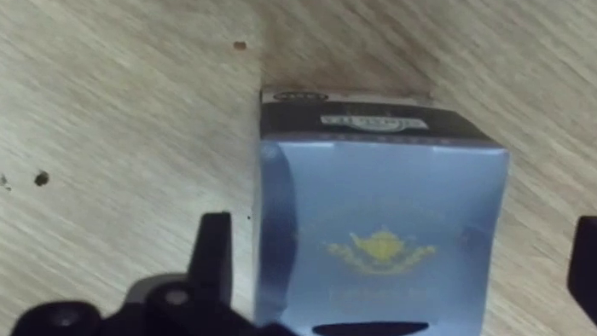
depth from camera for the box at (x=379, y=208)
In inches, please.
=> 5.9
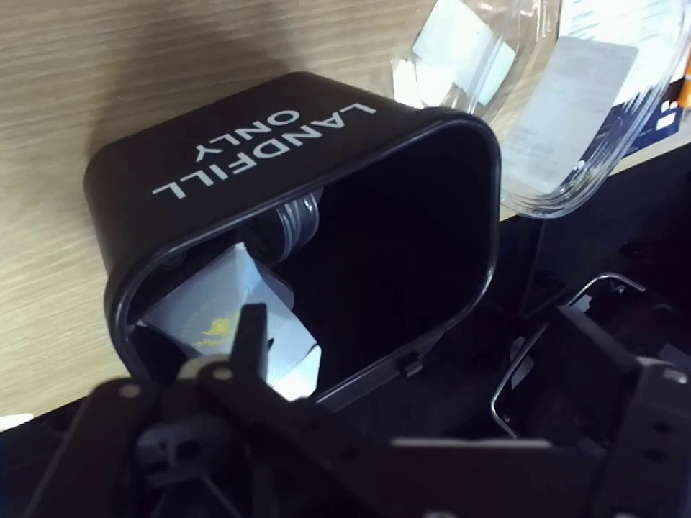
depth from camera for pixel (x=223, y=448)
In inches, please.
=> 4.4
